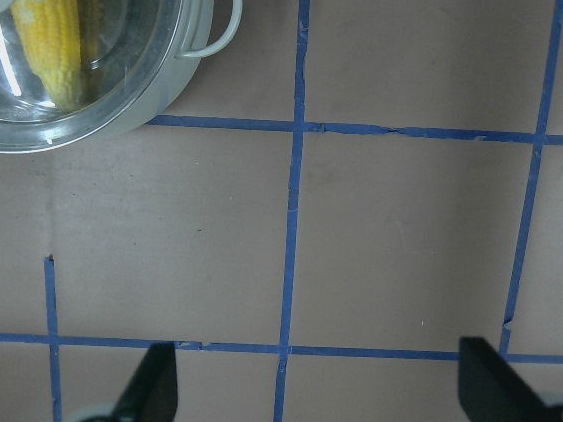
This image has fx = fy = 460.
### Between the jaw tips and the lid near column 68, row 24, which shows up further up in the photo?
the lid near column 68, row 24

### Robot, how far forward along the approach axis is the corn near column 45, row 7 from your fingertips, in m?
0.193 meters

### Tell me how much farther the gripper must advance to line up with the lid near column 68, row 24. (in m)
0.207 meters

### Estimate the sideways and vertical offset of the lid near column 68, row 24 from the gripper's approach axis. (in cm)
left 17.4 centimeters / up 16.0 centimeters

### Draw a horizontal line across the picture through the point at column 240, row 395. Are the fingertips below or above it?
above

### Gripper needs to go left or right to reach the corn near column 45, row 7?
left

